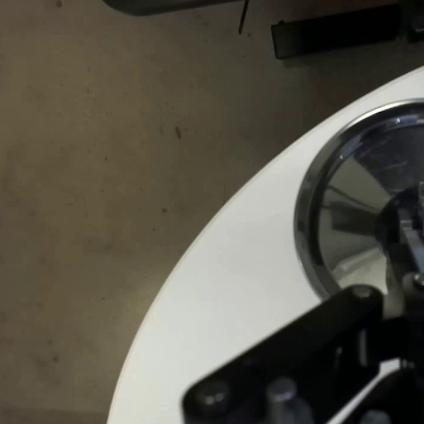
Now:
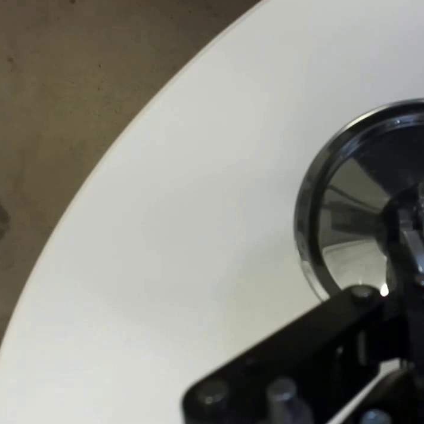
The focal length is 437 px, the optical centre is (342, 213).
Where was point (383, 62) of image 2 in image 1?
hidden
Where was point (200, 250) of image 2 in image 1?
[285, 277]
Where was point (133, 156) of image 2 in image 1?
[237, 213]
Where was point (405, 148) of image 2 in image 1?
moved
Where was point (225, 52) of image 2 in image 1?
[307, 145]
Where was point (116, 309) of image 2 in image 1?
[220, 319]
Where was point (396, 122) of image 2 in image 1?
moved
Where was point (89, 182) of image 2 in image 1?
[202, 231]
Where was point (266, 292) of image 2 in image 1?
hidden
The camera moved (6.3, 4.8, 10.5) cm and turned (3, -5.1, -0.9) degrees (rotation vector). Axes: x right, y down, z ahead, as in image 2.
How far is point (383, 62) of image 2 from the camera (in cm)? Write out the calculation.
Match in image 1: hidden, so can't triangulate
Depth by eye ≈ 21.1 cm
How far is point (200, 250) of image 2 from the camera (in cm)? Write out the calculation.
Match in image 1: (285, 277)
Lens distortion: small
Corrected for the turn = (285, 277) rotated by (-3, 5.1, 0.9) degrees = (323, 299)
Parallax in x = 323 - 200 = 123 px
Pixels from centre = 323 - 342 = -19 px
Depth = (focal length · move right - pixels from centre · move ahead) / parallax = (437 · 6.3 - (-19) · 10.5) / 123 = (2753.1 - (-199.5)) / 123 = 2952.6 / 123 = 24.0 cm
